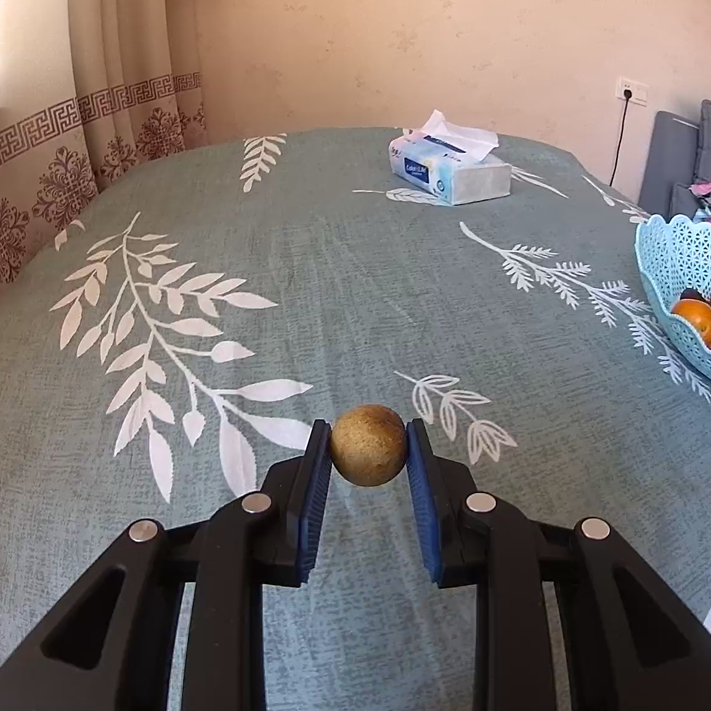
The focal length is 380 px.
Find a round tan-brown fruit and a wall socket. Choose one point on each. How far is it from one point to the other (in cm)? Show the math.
Round tan-brown fruit: pixel (366, 434), depth ≈ 10.7 cm
Wall socket: pixel (641, 92), depth ≈ 98.6 cm
Difference across the image ≈ 148.0 cm
Depth difference = 98.6 − 10.7 = 87.9 cm
Total distance = √(difference across the image² + depth difference²) = √(148.0² + 87.9²) = 172.1 cm
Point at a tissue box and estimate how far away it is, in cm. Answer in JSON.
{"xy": [428, 162], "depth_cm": 37.9}
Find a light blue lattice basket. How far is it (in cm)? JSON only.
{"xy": [674, 254], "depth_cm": 27.2}
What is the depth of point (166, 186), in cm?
43.8
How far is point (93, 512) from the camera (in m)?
0.139
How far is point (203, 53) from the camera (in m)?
0.830
